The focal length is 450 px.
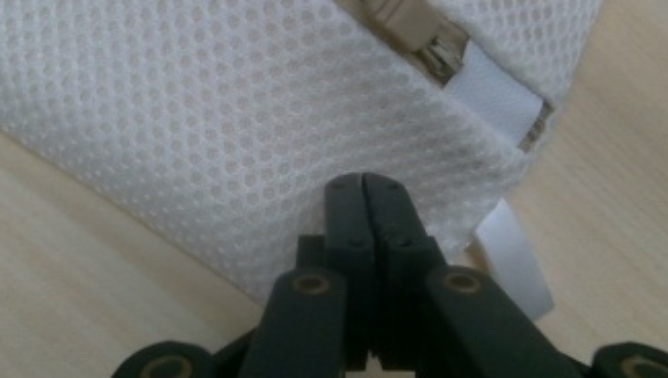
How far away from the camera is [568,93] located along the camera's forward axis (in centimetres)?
13.2

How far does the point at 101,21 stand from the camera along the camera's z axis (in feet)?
0.383

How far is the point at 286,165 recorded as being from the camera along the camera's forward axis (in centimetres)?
10.9

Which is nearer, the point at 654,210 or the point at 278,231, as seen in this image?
the point at 278,231

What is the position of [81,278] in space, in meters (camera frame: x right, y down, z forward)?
(-0.068, 0.024, 0.118)

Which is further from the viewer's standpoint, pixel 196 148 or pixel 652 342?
pixel 652 342

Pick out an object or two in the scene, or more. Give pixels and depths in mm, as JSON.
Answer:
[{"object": "beige zipper slider", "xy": [410, 21], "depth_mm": 119}]

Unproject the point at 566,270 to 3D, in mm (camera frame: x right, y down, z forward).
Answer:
(67, 23, 131)

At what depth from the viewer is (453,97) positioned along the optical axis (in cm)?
12.3

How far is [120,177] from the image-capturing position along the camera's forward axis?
0.119m

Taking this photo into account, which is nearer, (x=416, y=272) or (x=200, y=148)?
(x=416, y=272)

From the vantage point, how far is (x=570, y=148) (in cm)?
13.1

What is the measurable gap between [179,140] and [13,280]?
0.060 m

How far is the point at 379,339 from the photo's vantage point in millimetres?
79

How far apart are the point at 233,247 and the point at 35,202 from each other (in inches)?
2.36

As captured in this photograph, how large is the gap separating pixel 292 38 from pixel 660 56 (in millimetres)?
110

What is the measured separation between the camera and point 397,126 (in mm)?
105
